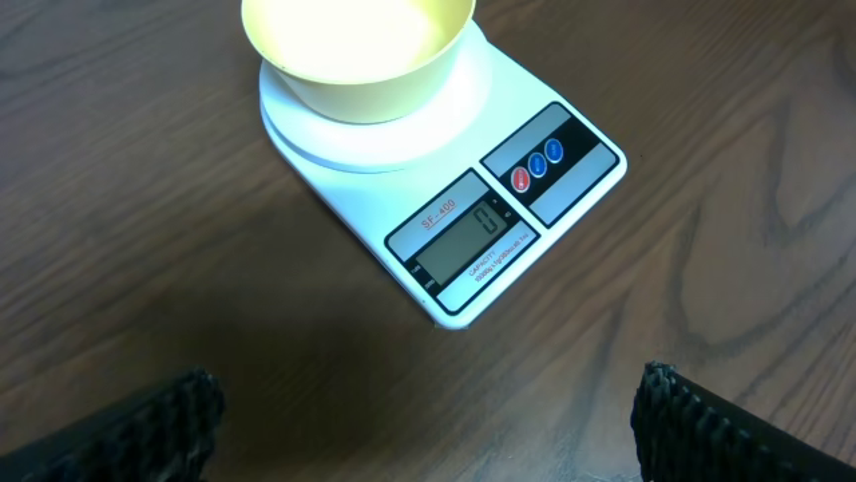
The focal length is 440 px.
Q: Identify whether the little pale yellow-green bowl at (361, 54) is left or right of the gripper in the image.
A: left
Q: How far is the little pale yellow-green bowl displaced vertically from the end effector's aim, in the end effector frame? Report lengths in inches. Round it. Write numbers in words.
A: two inches up
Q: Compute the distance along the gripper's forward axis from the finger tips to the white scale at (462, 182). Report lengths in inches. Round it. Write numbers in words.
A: six inches
